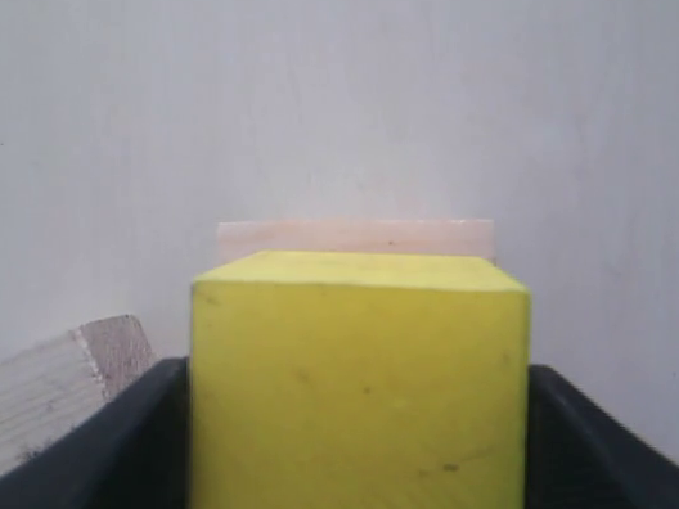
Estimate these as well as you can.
How far back from the lens is the surface at 44,156?
(A) 6 in (B) 18 in (C) 10 in (D) 31 in
Answer: (C) 10 in
Are the camera and the surface at 544,330 separated by more than 6.1 in?
(A) No (B) Yes
Answer: (B) Yes
Estimate depth: the surface at 584,126.
(A) 21 in (B) 47 in (C) 10 in (D) 101 in
Answer: (C) 10 in
Estimate depth: the surface at 408,134.
(A) 7 in (B) 20 in (C) 10 in (D) 14 in
Answer: (C) 10 in
Roughly how far is the surface at 408,134 from the surface at 626,279 in the actual scene?
(A) 9 in (B) 4 in
Answer: (B) 4 in
Say the depth of the surface at 147,312.
(A) 2 in (B) 10 in (C) 3 in (D) 6 in
Answer: (B) 10 in
What's the camera depth reading for the surface at 148,80?
(A) 10 in (B) 5 in
Answer: (A) 10 in
Checking: how far is the surface at 626,279 from my camera right now?
(A) 27 in (B) 16 in (C) 10 in (D) 6 in
Answer: (C) 10 in
